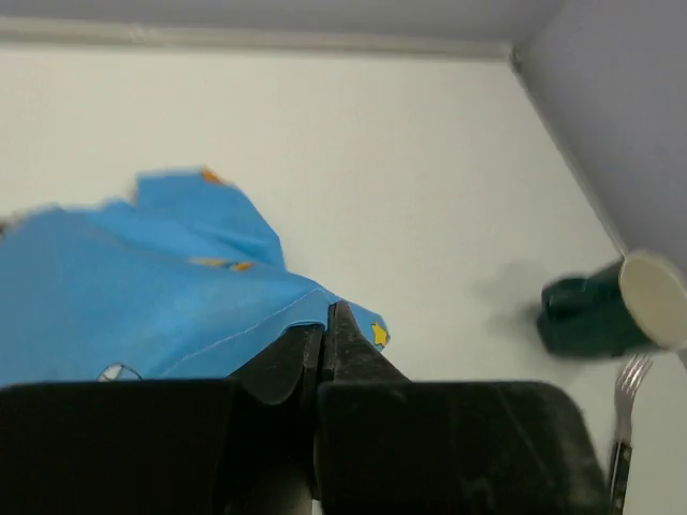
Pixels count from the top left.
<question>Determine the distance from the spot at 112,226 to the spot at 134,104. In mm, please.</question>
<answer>139 millimetres.</answer>
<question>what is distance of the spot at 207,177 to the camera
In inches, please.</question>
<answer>14.4 inches.</answer>
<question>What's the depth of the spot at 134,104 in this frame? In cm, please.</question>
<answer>38.4 centimetres.</answer>
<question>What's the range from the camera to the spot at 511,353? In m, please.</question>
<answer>0.418 metres.</answer>
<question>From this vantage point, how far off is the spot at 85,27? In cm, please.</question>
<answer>38.0 centimetres.</answer>
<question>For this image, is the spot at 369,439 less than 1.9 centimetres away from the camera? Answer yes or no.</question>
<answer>No.</answer>
